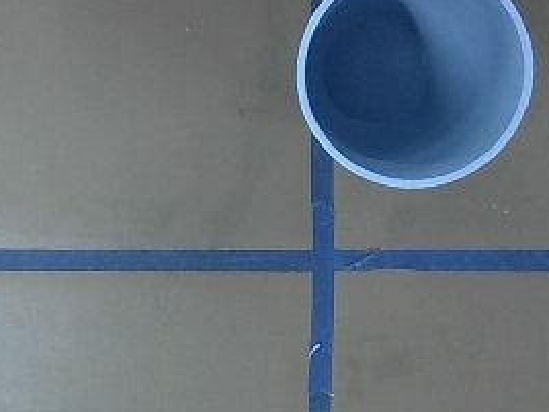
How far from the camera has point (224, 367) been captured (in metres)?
0.44

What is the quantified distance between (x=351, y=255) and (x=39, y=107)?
15.6cm

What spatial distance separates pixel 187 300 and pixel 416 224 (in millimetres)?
110

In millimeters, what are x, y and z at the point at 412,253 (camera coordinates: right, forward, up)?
(62, 439, -21)

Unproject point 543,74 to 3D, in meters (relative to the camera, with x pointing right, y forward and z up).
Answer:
(0.119, 0.428, 0.058)

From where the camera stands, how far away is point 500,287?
44.2 centimetres

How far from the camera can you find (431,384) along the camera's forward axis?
0.45 m

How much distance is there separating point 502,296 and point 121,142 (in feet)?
0.61

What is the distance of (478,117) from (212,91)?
4.84 inches

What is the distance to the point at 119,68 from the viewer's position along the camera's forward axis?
42.2 cm

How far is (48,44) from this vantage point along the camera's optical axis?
1.375 feet

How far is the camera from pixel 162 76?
0.42 m

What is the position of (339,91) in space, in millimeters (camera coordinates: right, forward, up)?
(29, 425, 51)

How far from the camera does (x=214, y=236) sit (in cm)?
43.5

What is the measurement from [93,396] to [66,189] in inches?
3.86

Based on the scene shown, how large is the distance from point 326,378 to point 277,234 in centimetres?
7.1

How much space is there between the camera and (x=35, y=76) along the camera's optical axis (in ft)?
1.38

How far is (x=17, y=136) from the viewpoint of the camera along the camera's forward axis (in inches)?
16.74
